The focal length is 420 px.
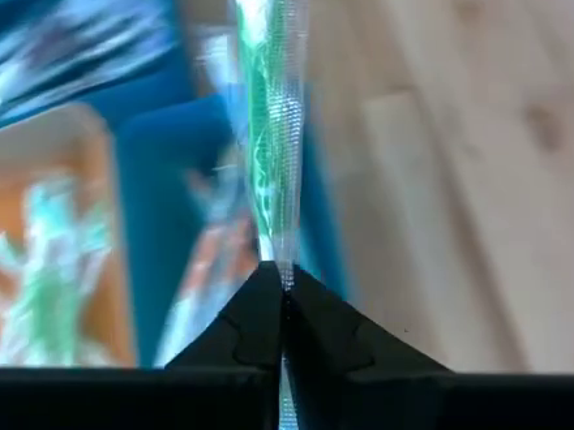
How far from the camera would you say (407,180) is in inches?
12.08

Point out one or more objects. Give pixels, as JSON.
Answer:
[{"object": "toothbrush", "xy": [275, 249]}]

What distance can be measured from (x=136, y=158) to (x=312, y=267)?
0.14m

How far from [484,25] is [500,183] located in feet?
0.40

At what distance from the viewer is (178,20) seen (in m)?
0.35

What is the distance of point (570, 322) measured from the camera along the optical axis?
0.28m

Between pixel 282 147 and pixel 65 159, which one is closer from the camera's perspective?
pixel 282 147

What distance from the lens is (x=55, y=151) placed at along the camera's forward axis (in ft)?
1.01

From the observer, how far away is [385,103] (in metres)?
0.32

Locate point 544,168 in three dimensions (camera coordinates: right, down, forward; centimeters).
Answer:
(17.0, -3.1, 29.9)

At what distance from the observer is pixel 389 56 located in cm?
32.8

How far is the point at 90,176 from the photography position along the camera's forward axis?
1.043 feet

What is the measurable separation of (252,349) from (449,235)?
25.9 centimetres

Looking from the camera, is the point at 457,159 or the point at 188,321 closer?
the point at 188,321

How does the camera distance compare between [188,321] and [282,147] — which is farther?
[188,321]

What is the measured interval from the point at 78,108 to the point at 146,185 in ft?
0.22

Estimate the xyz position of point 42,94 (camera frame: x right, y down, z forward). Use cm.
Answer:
(-20.3, -10.0, 32.8)

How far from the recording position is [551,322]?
27.9cm
